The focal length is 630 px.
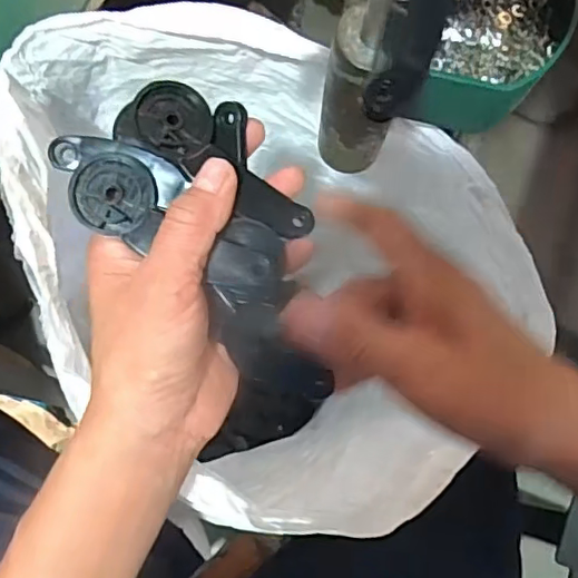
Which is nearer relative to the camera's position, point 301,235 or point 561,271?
point 301,235

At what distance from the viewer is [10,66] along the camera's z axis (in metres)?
0.400

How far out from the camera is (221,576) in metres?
0.543

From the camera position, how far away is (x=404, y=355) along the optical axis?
22.7cm

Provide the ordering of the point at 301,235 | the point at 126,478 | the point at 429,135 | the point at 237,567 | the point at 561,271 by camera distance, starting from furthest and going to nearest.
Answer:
1. the point at 561,271
2. the point at 237,567
3. the point at 429,135
4. the point at 301,235
5. the point at 126,478

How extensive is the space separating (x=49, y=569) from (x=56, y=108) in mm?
316

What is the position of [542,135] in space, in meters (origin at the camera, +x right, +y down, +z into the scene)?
(0.473, -0.286, 1.199)

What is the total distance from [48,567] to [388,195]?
1.325 ft

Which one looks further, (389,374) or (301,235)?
(301,235)

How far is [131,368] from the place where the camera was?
9.61 inches

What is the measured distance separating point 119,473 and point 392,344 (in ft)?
0.392

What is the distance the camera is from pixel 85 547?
9.76 inches

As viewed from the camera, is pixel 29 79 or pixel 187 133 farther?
pixel 29 79

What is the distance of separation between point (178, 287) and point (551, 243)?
110.9cm

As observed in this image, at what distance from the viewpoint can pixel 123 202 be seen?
0.262m

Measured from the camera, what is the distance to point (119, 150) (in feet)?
0.863

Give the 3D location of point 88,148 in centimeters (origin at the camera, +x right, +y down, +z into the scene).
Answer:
(-8.5, -5.9, 26.2)

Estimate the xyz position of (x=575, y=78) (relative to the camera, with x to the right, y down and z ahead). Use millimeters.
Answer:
(514, -379, 1161)

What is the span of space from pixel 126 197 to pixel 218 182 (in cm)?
4.1

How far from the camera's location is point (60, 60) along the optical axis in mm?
430

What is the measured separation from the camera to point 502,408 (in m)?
0.224

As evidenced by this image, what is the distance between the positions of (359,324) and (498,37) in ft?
0.843

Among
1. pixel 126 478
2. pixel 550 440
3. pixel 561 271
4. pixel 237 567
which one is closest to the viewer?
pixel 550 440
